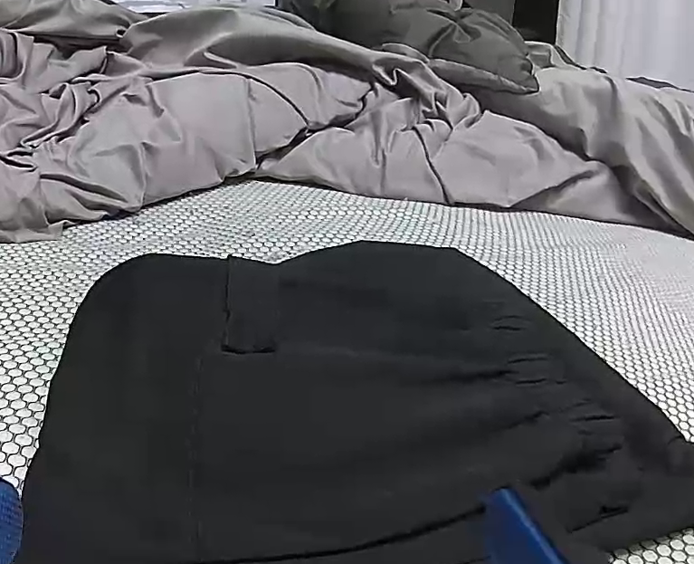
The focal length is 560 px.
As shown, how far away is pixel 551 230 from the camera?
0.770 meters

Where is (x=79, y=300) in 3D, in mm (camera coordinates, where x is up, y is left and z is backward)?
(-13, 221, -426)

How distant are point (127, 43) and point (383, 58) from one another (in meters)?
0.428

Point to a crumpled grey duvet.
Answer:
(178, 115)

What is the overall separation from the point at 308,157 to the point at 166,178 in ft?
0.722

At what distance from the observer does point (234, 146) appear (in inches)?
29.83

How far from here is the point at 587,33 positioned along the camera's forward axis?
7.811ft

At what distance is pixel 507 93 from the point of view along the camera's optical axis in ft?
3.007

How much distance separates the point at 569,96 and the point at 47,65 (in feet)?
2.872

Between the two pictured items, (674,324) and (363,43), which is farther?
(363,43)

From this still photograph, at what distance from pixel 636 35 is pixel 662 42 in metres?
0.178

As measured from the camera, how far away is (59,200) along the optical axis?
1.855ft

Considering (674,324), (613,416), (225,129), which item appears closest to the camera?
(613,416)

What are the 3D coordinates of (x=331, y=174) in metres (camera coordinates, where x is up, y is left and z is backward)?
(0.158, 0.020, -0.811)

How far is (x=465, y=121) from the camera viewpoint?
2.953 ft

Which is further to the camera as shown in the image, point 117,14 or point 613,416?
point 117,14

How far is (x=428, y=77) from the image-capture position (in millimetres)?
920

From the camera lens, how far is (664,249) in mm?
776
